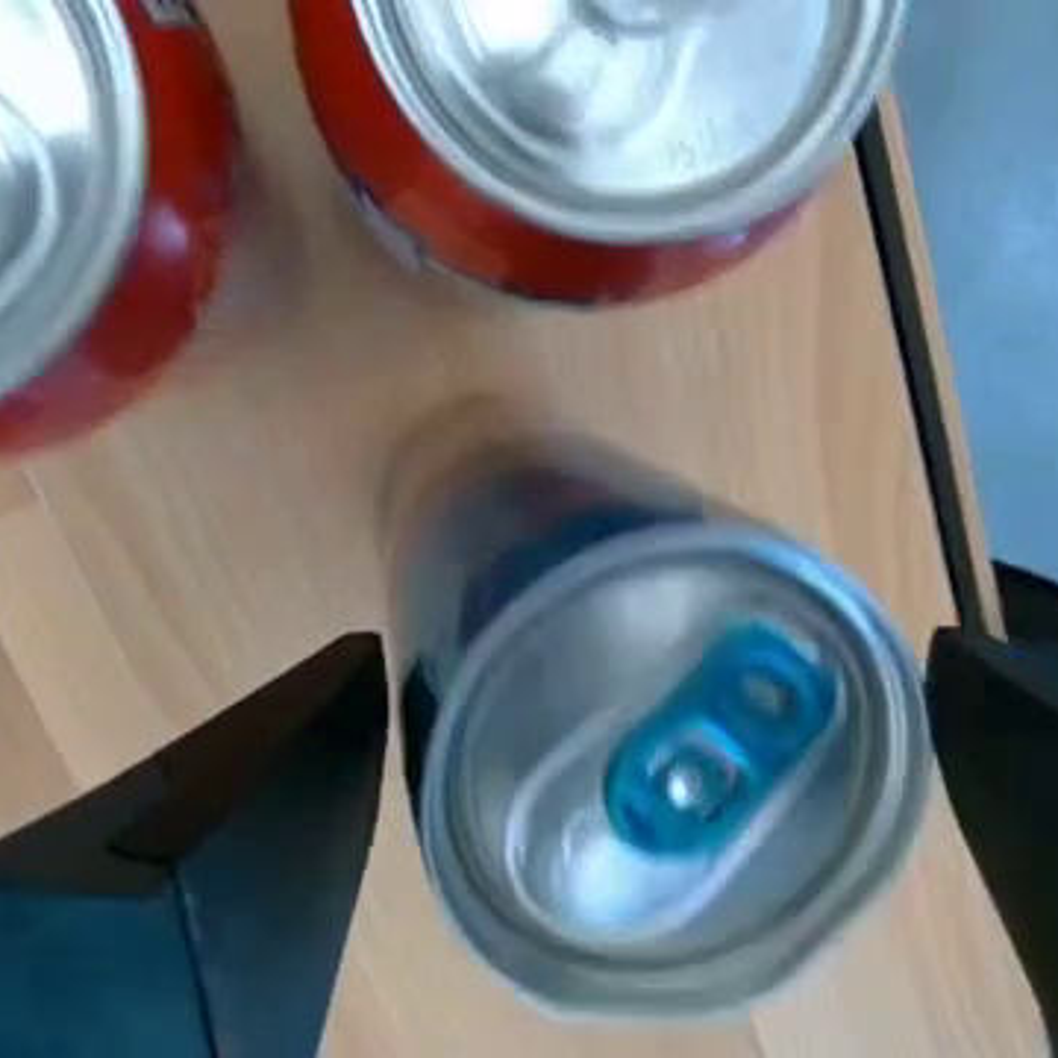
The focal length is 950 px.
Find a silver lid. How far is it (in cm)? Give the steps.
Position in the image: (642, 119)
Edge pixels: (412, 121), (862, 121)
Apparent span = 862 - 412 = 450 px
True span ~ 4.4 cm
Depth = focal length * true span / apparent span = 950 * 4.4 / 450 = 9.3 cm
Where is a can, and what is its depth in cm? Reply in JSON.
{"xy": [583, 145], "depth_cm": 8.6}
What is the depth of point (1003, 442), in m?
1.241
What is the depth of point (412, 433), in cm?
21.1
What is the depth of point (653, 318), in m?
0.212
